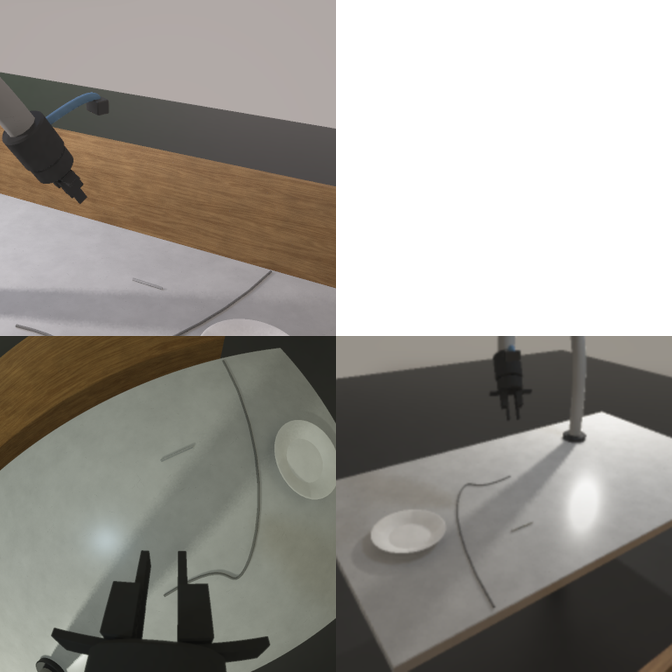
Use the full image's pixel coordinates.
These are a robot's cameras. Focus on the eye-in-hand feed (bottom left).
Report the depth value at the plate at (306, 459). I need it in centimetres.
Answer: 36.2 centimetres
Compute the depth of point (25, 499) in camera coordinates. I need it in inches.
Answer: 15.8 inches
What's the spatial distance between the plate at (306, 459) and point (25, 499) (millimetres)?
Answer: 642 millimetres
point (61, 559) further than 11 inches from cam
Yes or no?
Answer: yes
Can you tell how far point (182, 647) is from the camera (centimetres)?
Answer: 6.1 centimetres
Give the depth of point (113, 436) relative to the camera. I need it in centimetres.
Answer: 40.0 centimetres
